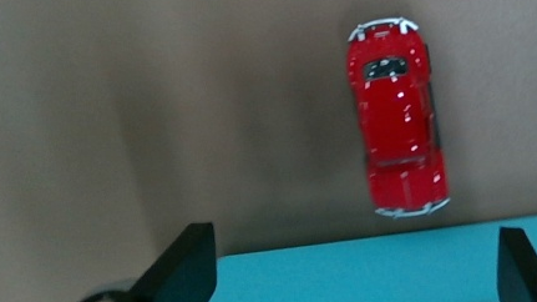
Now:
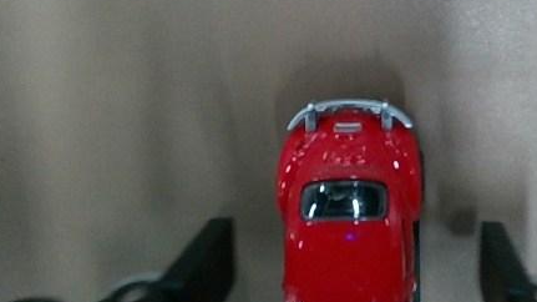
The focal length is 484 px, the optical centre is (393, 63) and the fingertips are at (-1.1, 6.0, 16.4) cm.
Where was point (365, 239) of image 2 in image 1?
[398, 85]
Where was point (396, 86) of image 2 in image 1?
[406, 8]
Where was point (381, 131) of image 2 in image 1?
[401, 34]
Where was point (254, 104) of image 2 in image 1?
[325, 27]
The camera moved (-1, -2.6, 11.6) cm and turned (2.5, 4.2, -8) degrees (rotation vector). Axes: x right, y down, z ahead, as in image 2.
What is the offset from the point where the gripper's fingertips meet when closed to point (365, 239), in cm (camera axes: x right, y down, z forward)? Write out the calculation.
Same point in image 1: (398, 85)
Lens distortion: small
Without the rotation = (398, 85) rotated by (-2.5, -4.2, 8) degrees = (358, 104)
Disparity in y = 104 - 239 = -135 px
Pixels from centre = 104 - 63 = 41 px
Depth = (focal length * move down - pixels from centre * move ahead) / disparity = (484 * (-2.6) - 41 * 11.6) / (-135) = (-1258.4 - 475.6) / (-135) = -1734 / (-135) = 12.8 cm
Right of the camera = (x - centre x) * depth / focal length = (365 - 393) * 12.8 / 484 = -0.7 cm
Down from the camera = (y - centre y) * depth / focal length = (239 - 63) * 12.8 / 484 = 4.7 cm
From the fingertips = (right, down, depth) - fingertips = (-0.7, 4.7, 12.8) - (-1.1, 6.0, 16.4) = (0.4, -1.3, -3.6) cm
Between the fingers? maybe
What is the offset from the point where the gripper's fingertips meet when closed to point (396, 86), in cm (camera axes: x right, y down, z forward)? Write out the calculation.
Same point in image 1: (406, 8)
Lens distortion: small
Without the rotation = (406, 8) rotated by (-2.5, -4.2, 8) degrees = (377, 29)
Disparity in y = 29 - 86 = -57 px
Pixels from centre = 29 - 63 = -34 px
Depth = (focal length * move down - pixels from centre * move ahead) / disparity = (484 * (-2.6) - (-34) * 11.6) / (-57) = (-1258.4 - (-394.4)) / (-57) = -864 / (-57) = 15.2 cm
Right of the camera = (x - centre x) * depth / focal length = (396 - 393) * 15.2 / 484 = 0.1 cm
Down from the camera = (y - centre y) * depth / focal length = (86 - 63) * 15.2 / 484 = 0.7 cm
From the fingertips = (right, down, depth) - fingertips = (0.1, 0.7, 15.2) - (-1.1, 6.0, 16.4) = (1.2, -5.3, -1.2) cm
Between the fingers? no
